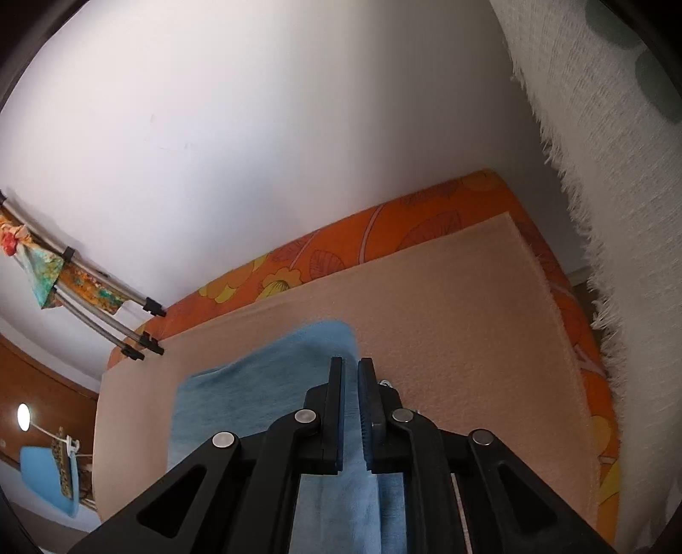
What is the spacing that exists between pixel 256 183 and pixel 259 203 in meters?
0.028

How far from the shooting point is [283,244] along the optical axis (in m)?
0.340

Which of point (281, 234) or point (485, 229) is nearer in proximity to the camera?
point (485, 229)

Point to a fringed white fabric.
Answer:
(597, 171)

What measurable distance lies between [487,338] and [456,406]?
53 mm

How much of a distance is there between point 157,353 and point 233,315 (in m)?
0.227

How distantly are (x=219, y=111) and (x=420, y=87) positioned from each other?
0.190 m

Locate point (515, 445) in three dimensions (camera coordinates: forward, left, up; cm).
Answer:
(11.8, -10.9, -9.7)

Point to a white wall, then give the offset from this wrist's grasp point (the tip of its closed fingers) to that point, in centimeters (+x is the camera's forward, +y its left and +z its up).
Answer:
(256,128), offset (7.9, 8.5, 19.5)

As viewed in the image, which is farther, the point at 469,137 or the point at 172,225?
the point at 172,225

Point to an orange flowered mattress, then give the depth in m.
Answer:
(384,230), 0.270 m

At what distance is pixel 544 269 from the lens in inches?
6.43

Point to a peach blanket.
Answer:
(448, 307)

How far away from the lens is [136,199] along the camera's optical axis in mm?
247

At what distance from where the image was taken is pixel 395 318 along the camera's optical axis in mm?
209

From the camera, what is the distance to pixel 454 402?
0.154 meters

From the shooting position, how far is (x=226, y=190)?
264mm

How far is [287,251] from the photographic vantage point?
0.328 meters

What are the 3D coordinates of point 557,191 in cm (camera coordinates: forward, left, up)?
(25.8, -30.2, 14.1)

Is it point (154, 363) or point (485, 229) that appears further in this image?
point (154, 363)

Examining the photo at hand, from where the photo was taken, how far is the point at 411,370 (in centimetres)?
18.1

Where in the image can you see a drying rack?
(107,315)
